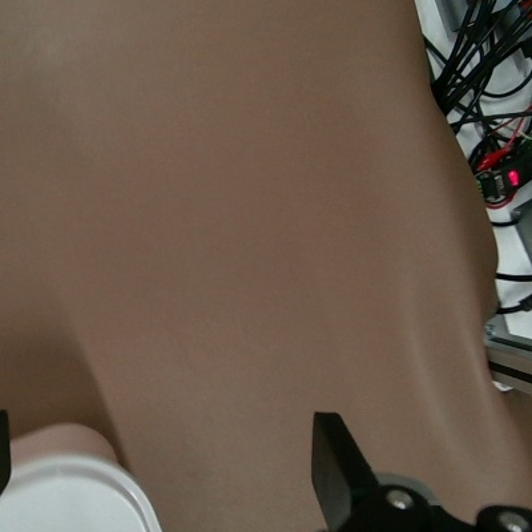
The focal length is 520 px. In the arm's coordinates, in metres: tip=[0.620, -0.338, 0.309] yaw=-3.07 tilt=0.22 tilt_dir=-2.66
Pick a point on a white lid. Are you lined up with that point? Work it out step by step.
White lid: pixel (69, 506)
Going straight down, the gripper lands at: (115, 314)
Error right in the image ≈ -0.037 m
Error up in the image ≈ -0.096 m
Image right, in the arm's axes = (cos(yaw), sin(yaw)) = (cos(-3.07), sin(-3.07)) = (-0.997, -0.072)
Image up, in the arm's axes = (-sin(yaw), cos(yaw)) = (0.072, -0.997)
Move = error right · image right + error up · image up = -0.037 · (-0.997, -0.072) + (-0.096) · (0.072, -0.997) = (0.030, 0.098) m
New position = tip + move = (0.620, -0.338) + (0.030, 0.098) = (0.650, -0.240) m
Length of the move = √(0.030² + 0.098²) = 0.102 m
Lined up (within 0.02 m)? 0.102 ≥ 0.02, so no
